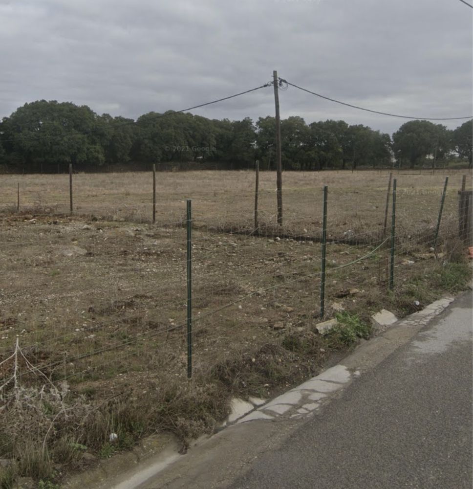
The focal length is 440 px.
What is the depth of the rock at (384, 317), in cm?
568.4
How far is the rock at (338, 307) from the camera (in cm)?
565.6
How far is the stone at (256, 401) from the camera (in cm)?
366.8
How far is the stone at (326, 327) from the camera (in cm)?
503.1
